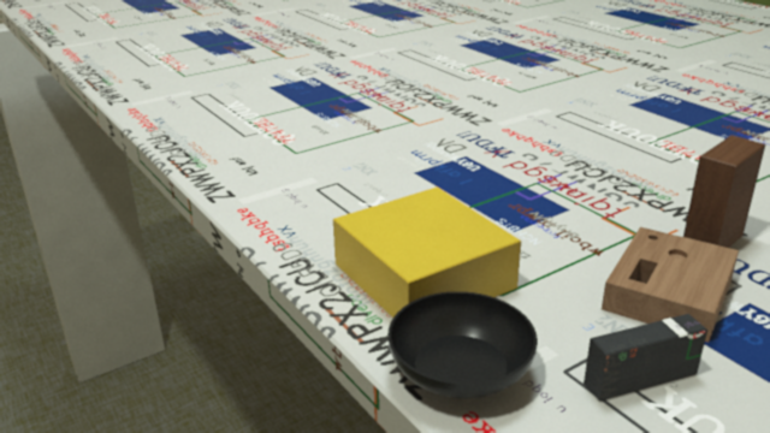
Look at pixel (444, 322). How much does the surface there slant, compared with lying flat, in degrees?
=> 44
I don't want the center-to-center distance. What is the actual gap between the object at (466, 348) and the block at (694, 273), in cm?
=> 7
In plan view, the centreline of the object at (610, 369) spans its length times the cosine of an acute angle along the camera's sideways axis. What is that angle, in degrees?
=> 19
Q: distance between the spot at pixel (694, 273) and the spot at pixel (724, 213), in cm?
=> 6
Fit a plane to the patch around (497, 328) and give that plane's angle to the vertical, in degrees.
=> 43
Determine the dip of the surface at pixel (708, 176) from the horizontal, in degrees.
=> 90
